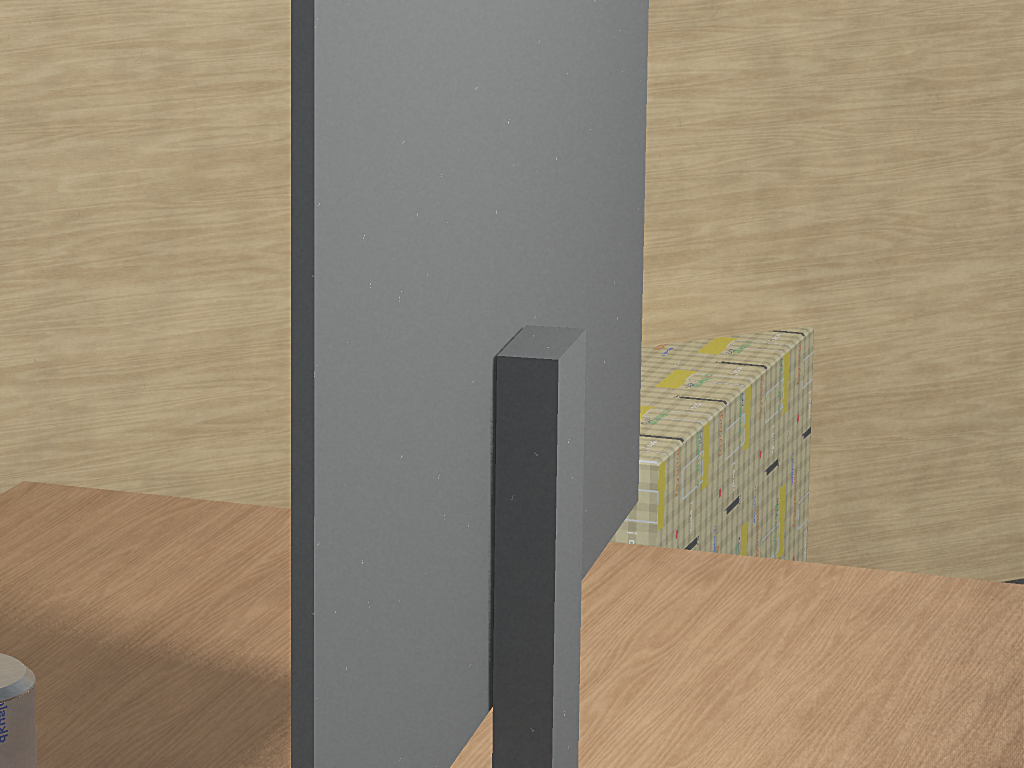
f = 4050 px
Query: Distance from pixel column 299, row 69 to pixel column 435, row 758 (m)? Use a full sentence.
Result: The distance of pixel column 435, row 758 from pixel column 299, row 69 is about 0.35 metres.
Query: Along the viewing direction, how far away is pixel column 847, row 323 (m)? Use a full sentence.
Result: Seen from the camera, pixel column 847, row 323 lies at a depth of 4.89 metres.
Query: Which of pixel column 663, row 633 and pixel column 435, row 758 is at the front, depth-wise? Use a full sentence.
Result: In the comparison between pixel column 663, row 633 and pixel column 435, row 758, the closer to the camera is pixel column 435, row 758.
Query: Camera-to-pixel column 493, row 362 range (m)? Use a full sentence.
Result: The distance from the camera to pixel column 493, row 362 is 1.61 metres.
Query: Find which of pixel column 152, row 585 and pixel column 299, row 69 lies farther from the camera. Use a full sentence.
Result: Of pixel column 152, row 585 and pixel column 299, row 69, the one with the larger depth is pixel column 152, row 585.
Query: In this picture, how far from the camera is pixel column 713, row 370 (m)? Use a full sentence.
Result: The camera is separated from pixel column 713, row 370 by 4.64 metres.
